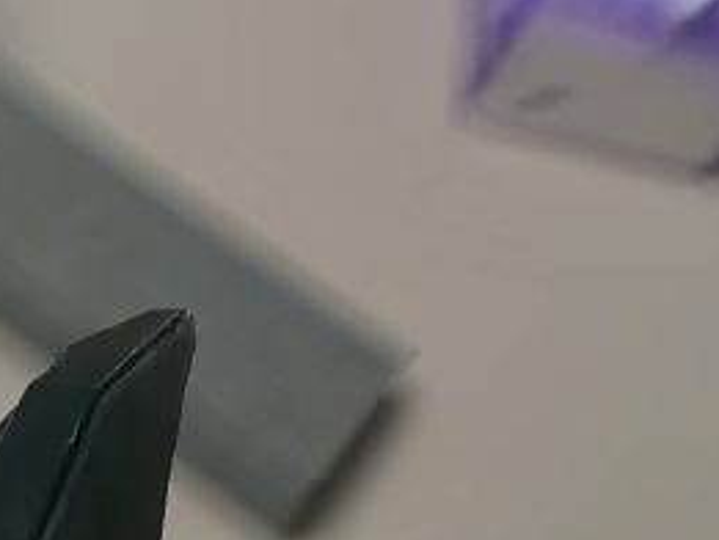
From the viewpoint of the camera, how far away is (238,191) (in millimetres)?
343

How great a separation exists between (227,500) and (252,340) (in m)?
0.043

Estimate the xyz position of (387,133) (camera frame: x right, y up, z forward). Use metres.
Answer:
(0.010, 0.047, 0.375)

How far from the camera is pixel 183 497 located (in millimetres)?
287

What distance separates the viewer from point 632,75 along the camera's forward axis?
355 millimetres

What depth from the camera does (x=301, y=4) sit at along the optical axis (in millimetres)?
397

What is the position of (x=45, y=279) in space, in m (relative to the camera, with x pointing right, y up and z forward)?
(-0.082, -0.002, 0.285)

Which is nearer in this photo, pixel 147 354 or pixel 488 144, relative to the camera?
pixel 147 354

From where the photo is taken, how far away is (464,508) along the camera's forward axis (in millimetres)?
309

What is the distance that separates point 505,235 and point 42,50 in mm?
164

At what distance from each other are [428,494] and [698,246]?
0.149m

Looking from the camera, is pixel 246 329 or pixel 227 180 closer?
pixel 246 329

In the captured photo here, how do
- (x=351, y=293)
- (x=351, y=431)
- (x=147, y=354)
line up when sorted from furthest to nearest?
1. (x=351, y=293)
2. (x=351, y=431)
3. (x=147, y=354)

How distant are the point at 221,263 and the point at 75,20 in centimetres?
11.9

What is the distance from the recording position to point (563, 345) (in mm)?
350

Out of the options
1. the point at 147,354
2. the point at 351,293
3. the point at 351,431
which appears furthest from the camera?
the point at 351,293

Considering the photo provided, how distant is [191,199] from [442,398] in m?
0.098

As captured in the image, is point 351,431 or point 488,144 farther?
point 488,144

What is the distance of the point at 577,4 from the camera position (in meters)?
0.343

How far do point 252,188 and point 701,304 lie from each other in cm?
15.9

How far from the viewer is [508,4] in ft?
1.193

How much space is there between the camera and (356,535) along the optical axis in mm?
295

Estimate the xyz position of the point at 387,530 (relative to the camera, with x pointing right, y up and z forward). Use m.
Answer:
(0.008, -0.071, 0.299)
